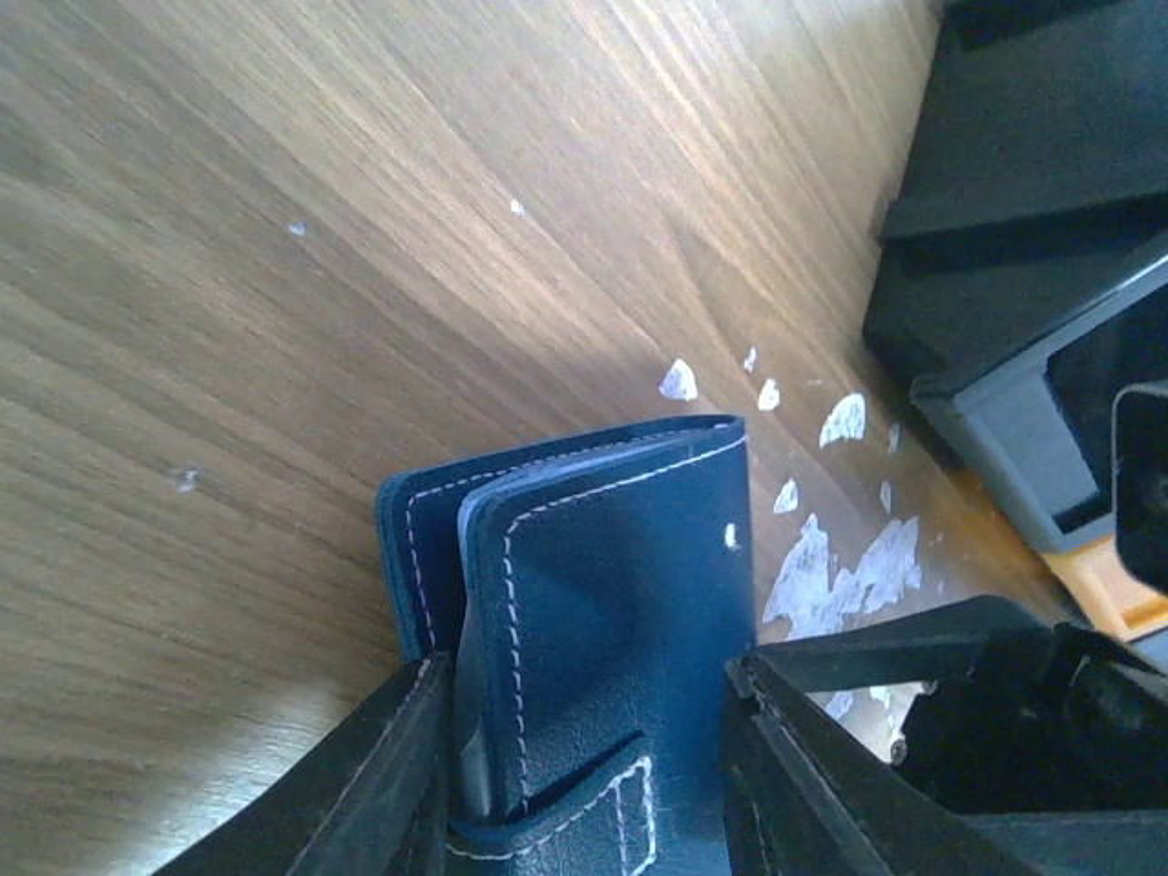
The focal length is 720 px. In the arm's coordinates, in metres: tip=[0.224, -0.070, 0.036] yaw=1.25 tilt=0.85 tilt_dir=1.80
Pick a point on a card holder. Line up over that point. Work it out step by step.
Card holder: pixel (603, 603)
Going straight down, the gripper lands at: (582, 700)
Offset right in the image: about 0.004 m
Offset up in the image: about 0.012 m
Image right, in the arm's axes = (cos(yaw), sin(yaw)) = (cos(1.25), sin(1.25)) = (0.315, 0.949)
Image up, in the arm's axes = (-sin(yaw), cos(yaw)) = (-0.949, 0.315)
Move = offset right * image right + offset up * image up = 0.004 * (0.315, 0.949) + 0.012 * (-0.949, 0.315) = (-0.010, 0.008) m
Target = tip + move = (0.224, -0.070) + (-0.010, 0.008) = (0.214, -0.062) m
Length of the move = sqrt((-0.010)^2 + 0.008^2) = 0.013 m
Lined up to begin with (within 0.02 m)? 0.013 < 0.02, so yes
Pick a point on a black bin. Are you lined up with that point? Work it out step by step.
Black bin: pixel (1004, 411)
Going straight down, the gripper lands at: (582, 700)
Offset right in the image: about 0.139 m
Offset up in the image: about 0.038 m
Image right, in the arm's axes = (cos(yaw), sin(yaw)) = (cos(1.25), sin(1.25)) = (0.315, 0.949)
Image up, in the arm's axes = (-sin(yaw), cos(yaw)) = (-0.949, 0.315)
Move = offset right * image right + offset up * image up = 0.139 * (0.315, 0.949) + 0.038 * (-0.949, 0.315) = (0.008, 0.144) m
Target = tip + move = (0.224, -0.070) + (0.008, 0.144) = (0.232, 0.074) m
Length of the move = sqrt(0.008^2 + 0.144^2) = 0.144 m
Lined up (within 0.02 m)? 0.144 >= 0.02, so no
